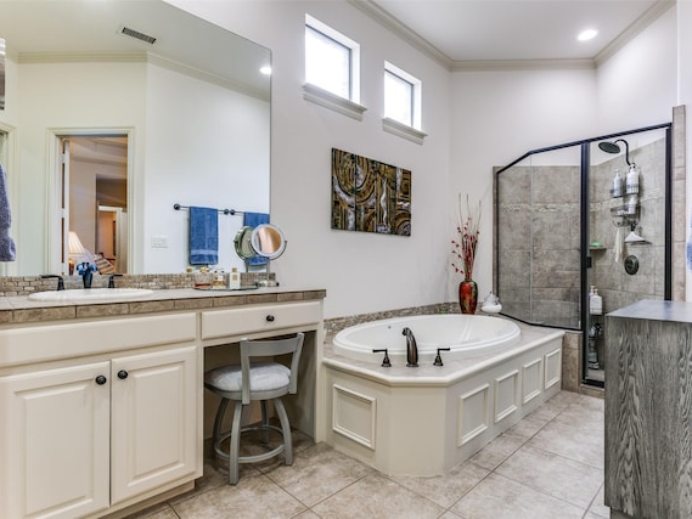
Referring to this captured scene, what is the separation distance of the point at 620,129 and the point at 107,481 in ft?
14.6

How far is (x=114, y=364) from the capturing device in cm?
154

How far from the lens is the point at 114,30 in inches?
77.7

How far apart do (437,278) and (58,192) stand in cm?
306

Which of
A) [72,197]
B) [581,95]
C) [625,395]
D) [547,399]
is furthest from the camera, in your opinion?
[581,95]

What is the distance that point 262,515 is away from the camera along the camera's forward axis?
5.42 ft

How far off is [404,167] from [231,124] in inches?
65.5

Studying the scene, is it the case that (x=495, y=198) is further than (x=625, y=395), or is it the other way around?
(x=495, y=198)

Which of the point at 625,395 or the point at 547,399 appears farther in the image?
the point at 547,399

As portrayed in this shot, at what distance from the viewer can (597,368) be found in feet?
10.7

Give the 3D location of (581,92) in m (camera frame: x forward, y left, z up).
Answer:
(3.81, -2.37, 1.67)

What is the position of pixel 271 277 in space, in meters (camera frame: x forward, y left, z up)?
(2.52, 0.48, -0.12)

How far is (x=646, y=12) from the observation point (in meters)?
3.11

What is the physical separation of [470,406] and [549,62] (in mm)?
3562

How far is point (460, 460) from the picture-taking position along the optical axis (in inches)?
80.9

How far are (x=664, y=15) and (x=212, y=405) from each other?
14.6ft

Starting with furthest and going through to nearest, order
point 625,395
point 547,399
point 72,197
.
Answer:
point 547,399, point 72,197, point 625,395

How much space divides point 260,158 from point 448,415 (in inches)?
73.2

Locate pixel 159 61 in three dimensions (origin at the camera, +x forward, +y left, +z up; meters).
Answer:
(2.12, 1.00, 1.07)

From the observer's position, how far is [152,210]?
82.5 inches

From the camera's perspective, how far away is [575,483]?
74.0 inches

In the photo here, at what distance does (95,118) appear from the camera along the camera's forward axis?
1.93 metres
